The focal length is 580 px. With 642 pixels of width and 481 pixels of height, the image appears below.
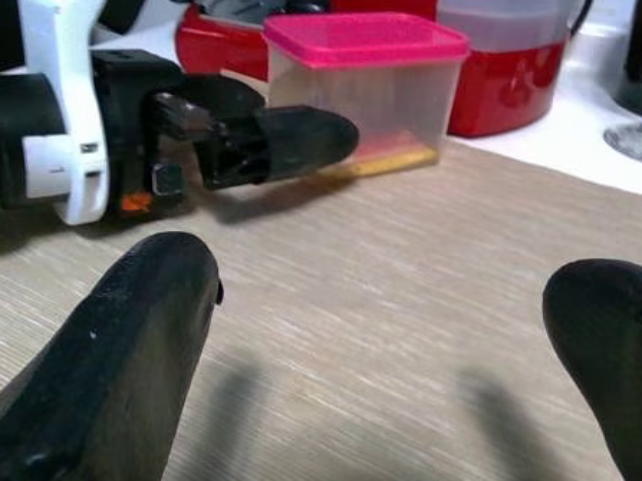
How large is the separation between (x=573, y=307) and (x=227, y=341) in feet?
0.386

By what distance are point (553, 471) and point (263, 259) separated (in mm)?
123

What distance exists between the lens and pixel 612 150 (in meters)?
0.359

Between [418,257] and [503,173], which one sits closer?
[418,257]

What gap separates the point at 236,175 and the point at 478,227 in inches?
4.39

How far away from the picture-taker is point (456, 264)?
0.231 metres

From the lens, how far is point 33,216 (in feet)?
0.779

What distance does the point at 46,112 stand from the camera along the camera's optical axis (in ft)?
0.632

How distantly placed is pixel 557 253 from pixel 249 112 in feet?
0.464

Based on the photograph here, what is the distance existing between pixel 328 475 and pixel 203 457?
0.032m

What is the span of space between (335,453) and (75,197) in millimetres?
126

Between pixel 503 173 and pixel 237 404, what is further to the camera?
pixel 503 173

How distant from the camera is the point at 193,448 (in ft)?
0.499

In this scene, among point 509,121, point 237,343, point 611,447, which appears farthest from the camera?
point 509,121

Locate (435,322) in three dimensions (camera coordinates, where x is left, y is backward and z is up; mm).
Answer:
(-40, -200, -28)

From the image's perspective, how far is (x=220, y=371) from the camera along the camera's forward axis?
0.175m

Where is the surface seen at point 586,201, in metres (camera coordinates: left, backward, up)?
(-0.134, -0.286, 0.020)

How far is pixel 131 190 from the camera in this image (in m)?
0.216

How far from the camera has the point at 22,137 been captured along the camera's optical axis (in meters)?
0.188

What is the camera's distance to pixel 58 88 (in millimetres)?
193

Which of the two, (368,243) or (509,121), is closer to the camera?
(368,243)

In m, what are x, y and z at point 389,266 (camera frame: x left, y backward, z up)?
(-0.028, -0.227, -0.010)

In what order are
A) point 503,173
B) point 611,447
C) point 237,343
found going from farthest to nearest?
point 503,173 → point 237,343 → point 611,447
